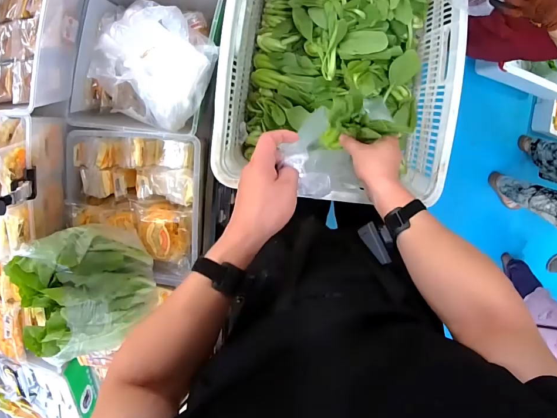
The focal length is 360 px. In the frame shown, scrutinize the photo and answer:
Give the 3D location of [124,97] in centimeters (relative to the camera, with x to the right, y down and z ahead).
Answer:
(-31.8, -22.6, 66.6)

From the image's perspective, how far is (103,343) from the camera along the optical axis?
604mm

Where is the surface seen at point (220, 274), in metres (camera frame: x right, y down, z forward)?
(-0.070, 0.077, 0.420)

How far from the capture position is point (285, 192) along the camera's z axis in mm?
438

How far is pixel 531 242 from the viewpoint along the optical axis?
1567mm

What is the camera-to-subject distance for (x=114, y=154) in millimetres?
707

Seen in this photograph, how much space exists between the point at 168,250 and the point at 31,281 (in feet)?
0.964

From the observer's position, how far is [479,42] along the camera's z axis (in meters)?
0.803

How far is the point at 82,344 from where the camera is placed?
22.52 inches

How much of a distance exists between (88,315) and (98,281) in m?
0.064

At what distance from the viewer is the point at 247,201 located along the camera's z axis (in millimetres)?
444

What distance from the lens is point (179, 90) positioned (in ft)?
1.993

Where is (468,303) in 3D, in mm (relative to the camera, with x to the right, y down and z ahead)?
(227, 114, 380)

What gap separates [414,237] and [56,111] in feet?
2.323

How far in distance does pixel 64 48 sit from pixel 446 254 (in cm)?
75.6

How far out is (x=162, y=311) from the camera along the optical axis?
0.400 m
